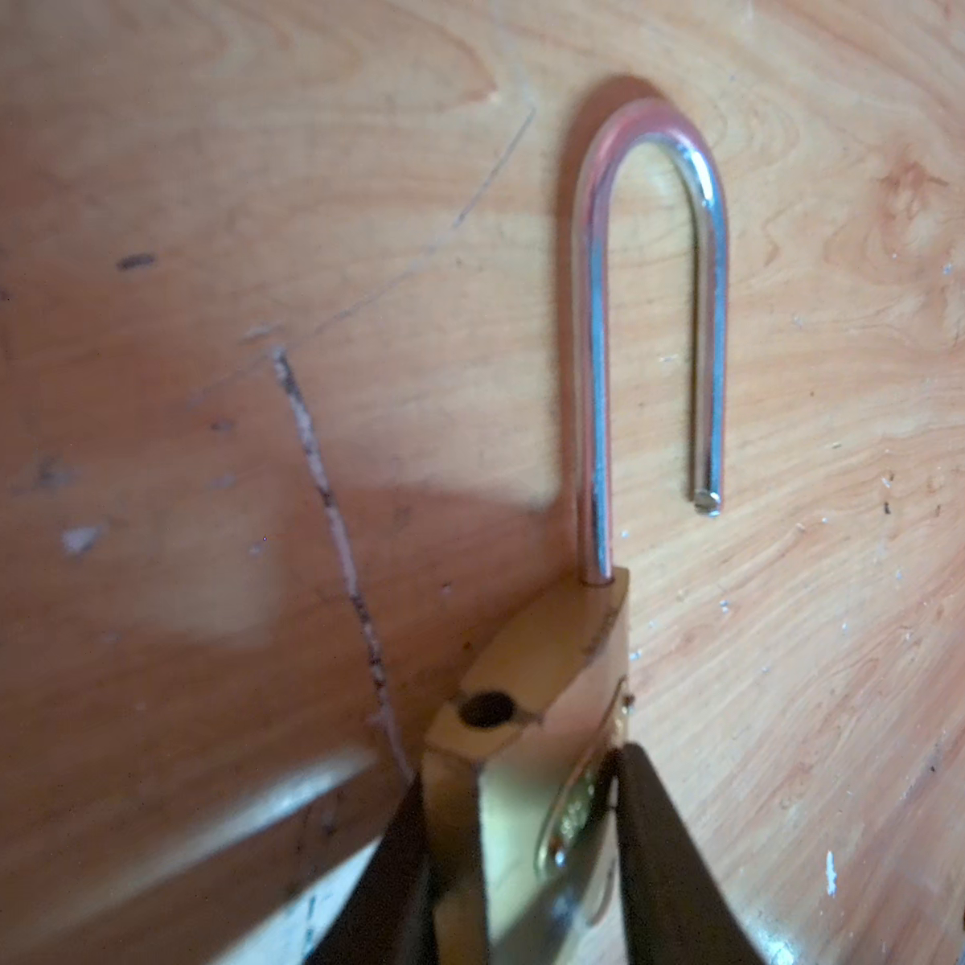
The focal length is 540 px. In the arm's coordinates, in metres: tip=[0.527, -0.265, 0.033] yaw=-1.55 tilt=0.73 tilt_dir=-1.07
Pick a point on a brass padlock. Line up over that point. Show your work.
Brass padlock: pixel (544, 826)
Going straight down, the gripper lands at: (528, 777)
Offset right in the image ≈ -0.011 m (measured in the arm's xy plane; from this camera angle, the point appears right of the landing spot)
Offset up in the image ≈ 0.008 m (measured in the arm's xy plane; from this camera angle, the point appears below the landing spot)
Image right, in the arm's axes = (cos(yaw), sin(yaw)) = (cos(-1.55), sin(-1.55)) = (0.021, -1.000)
Image up, in the arm's axes = (-sin(yaw), cos(yaw)) = (1.000, 0.021)
Move = offset right × image right + offset up × image up = -0.011 × (0.021, -1.000) + 0.008 × (1.000, 0.021) = (0.008, 0.011) m
New position = tip + move = (0.527, -0.265) + (0.008, 0.011) = (0.535, -0.254) m
Distance to move = √(0.008² + 0.011²) = 0.014 m
Lined up before the move (within 0.02 m)? 0.014 < 0.02, so yes
